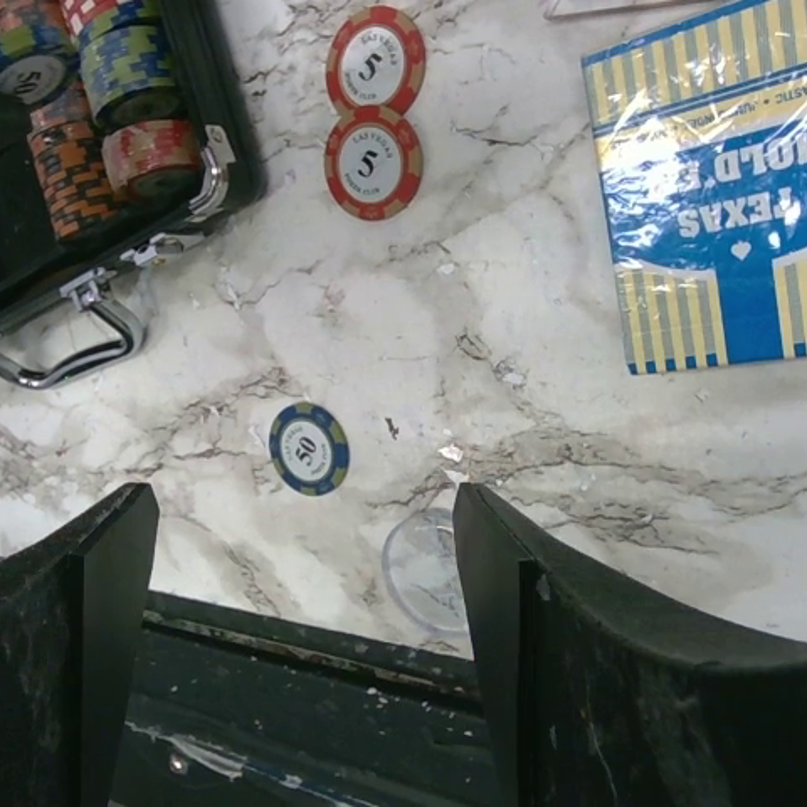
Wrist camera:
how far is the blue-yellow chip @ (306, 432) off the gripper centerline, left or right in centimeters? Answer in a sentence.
That's 0.6 cm left.

